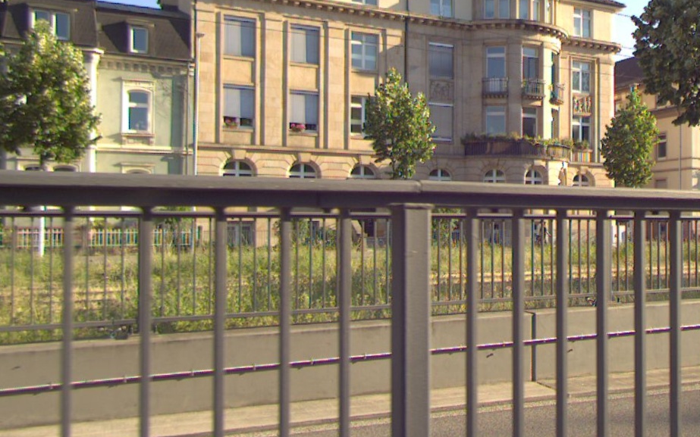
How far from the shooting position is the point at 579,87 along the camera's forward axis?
163ft

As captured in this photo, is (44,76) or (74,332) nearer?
(74,332)

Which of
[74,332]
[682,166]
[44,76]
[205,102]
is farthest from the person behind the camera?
[682,166]

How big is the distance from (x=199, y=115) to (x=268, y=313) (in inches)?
1367

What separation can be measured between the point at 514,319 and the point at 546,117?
41209mm

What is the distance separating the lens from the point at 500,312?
756cm

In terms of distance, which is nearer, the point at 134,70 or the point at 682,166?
the point at 134,70

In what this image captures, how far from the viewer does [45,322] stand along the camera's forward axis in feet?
21.0

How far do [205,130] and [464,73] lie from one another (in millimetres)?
16048

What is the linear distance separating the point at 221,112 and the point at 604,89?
2558cm

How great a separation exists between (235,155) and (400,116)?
2003 cm

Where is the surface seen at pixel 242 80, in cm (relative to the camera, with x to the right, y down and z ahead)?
(-565, -724, 4240)

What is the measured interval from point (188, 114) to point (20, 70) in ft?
69.0

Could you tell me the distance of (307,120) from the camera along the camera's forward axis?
47215 mm

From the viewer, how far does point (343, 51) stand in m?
44.1

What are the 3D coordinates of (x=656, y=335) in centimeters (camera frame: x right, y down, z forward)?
(357, 134, 830)

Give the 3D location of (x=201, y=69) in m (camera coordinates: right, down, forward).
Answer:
(-7.63, -7.61, 41.56)

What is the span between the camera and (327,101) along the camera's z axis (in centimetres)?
4375

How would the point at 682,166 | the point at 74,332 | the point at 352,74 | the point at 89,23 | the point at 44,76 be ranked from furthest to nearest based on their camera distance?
1. the point at 682,166
2. the point at 352,74
3. the point at 89,23
4. the point at 44,76
5. the point at 74,332

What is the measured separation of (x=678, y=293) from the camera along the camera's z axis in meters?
8.66

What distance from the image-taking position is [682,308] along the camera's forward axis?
8.42 meters

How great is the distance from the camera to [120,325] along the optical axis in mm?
6623

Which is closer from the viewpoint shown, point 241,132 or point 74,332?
point 74,332
